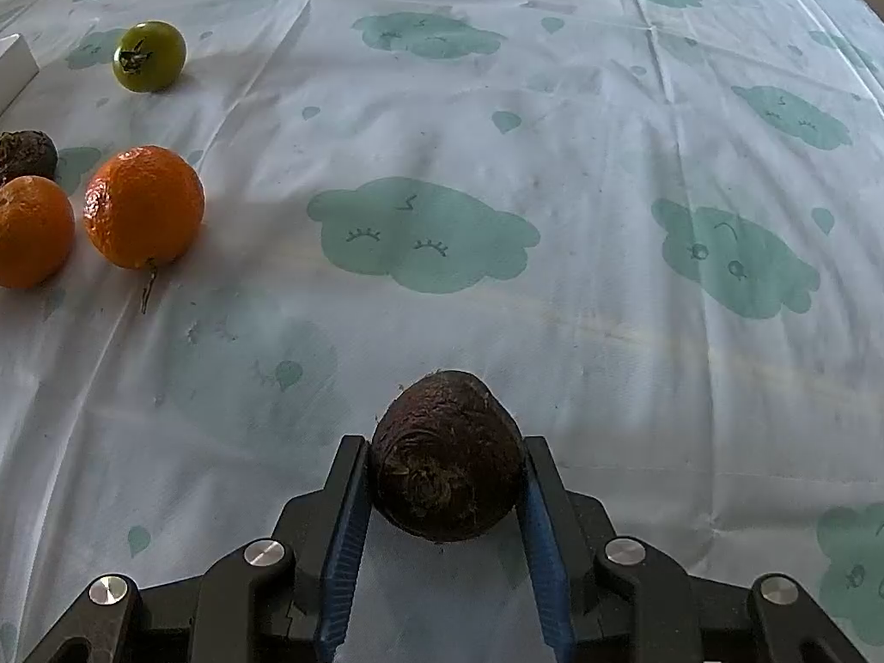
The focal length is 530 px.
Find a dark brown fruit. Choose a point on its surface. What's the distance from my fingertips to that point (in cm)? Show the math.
Where the fingertips would meet: pixel (444, 462), depth ≈ 12.9 cm
Dark brown fruit: pixel (447, 453), depth ≈ 10.2 cm
Ahead = object depth − fingertip depth = 10.2 − 12.9 = -2.7 cm
Right of the fingertips ≈ 0.0 cm
Down from the fingertips ≈ -1.0 cm
Total distance = √(ahead² + right² + down²) = √((-2.7)² + 0.0² + (-1.0)²) = 2.9 cm
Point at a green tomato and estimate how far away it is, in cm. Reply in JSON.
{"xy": [151, 50], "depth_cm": 19.2}
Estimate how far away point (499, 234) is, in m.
0.164
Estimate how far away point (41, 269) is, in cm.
14.7
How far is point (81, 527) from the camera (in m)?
0.114
